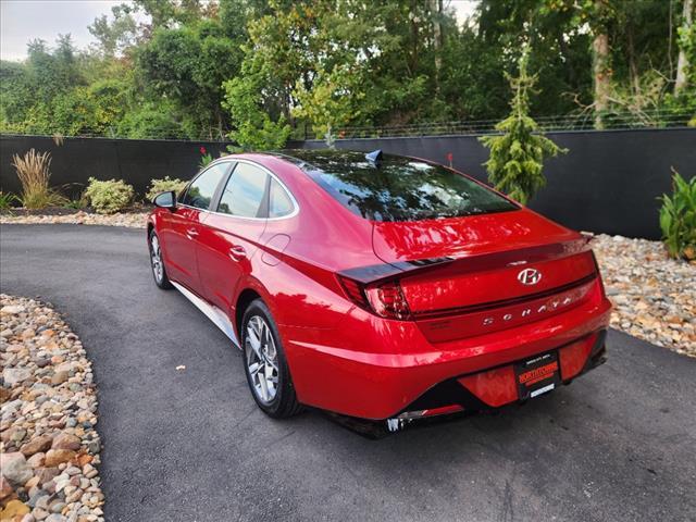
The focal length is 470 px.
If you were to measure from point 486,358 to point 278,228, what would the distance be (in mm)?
1312

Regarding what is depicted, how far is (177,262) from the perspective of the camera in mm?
4250

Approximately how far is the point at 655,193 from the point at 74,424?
7388 mm

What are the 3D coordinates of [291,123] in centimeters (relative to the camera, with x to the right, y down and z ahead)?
(-247, -606, 2053)

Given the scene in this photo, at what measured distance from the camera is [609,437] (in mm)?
2537

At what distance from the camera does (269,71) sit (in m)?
16.9

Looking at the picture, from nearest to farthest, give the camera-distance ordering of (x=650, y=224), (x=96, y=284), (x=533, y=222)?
1. (x=533, y=222)
2. (x=96, y=284)
3. (x=650, y=224)

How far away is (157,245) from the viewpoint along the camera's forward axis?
511 cm

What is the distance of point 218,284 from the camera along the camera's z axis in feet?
10.8

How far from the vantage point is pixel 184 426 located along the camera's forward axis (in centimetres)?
272

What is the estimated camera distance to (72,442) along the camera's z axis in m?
2.52

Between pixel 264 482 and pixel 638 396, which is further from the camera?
pixel 638 396

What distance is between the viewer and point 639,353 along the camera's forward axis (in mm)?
3584

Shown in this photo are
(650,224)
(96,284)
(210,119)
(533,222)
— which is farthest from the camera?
(210,119)

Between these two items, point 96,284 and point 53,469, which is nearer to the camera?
point 53,469

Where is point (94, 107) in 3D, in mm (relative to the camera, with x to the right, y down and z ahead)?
(-14058, -8519, 25797)

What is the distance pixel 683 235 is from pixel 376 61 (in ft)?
50.8

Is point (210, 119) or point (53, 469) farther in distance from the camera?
point (210, 119)

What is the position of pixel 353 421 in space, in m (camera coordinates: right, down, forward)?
(0.03, 0.74, 2.15)

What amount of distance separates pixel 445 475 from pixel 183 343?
96.7 inches

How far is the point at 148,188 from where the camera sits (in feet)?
38.2

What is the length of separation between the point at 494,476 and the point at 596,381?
1352mm

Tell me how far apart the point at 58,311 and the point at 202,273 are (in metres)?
2.00
